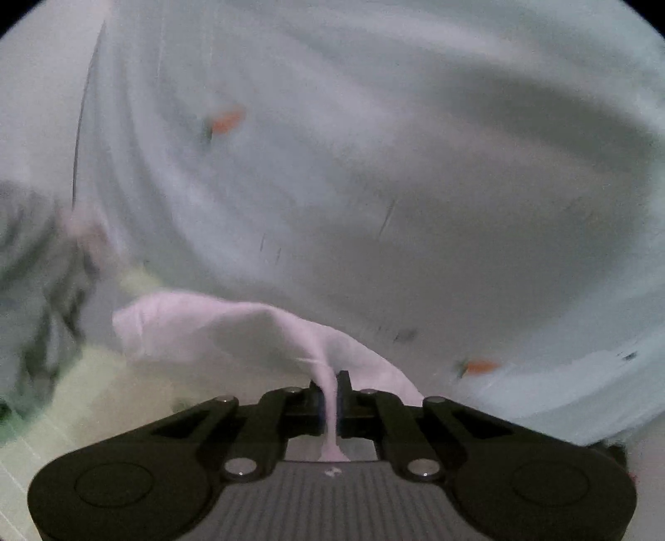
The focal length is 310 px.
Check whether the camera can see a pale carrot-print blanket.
yes
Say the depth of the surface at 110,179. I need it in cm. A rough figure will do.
48
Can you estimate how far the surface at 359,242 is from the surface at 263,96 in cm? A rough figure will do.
22
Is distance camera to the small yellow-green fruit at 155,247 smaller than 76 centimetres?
small yellow-green fruit not visible
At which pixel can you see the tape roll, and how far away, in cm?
not found
